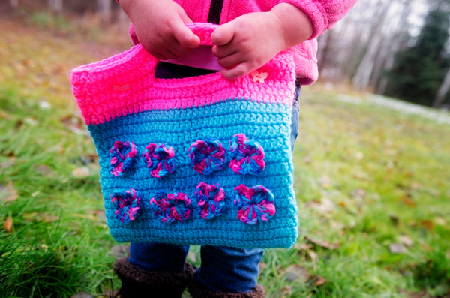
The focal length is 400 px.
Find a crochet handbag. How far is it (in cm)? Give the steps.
Location: (193, 152)
Edges: (71, 82), (296, 208)
Size in the image = √((296 - 71)² + (208 - 82)²) = 258 px
True size ≈ 27.0 cm
Distance = focal length × true size / size in the image = 400 × 27.0 / 258 = 41.9 cm
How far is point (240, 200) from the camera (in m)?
0.39
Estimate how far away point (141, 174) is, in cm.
42.9
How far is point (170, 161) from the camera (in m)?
0.41
